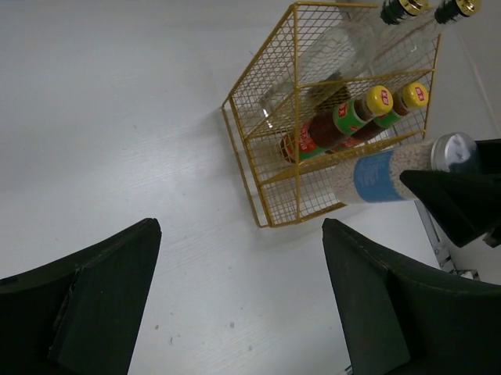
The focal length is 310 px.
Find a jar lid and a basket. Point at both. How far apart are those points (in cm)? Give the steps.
Jar lid: pixel (380, 99), depth ≈ 34.2 cm
Basket: pixel (287, 193), depth ≈ 53.4 cm
Difference in the image plane ≈ 13.4 cm
Depth difference = 53.4 - 34.2 = 19.2 cm
Distance = √(difference in the image plane² + depth difference²) = √(13.4² + 19.2²) = 23.4 cm
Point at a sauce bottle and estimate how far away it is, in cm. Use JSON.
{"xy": [331, 126], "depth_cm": 39.9}
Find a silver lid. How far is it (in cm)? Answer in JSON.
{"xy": [455, 151], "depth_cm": 26.5}
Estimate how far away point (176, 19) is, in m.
0.509
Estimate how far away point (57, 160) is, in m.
0.401
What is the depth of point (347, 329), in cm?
11.1
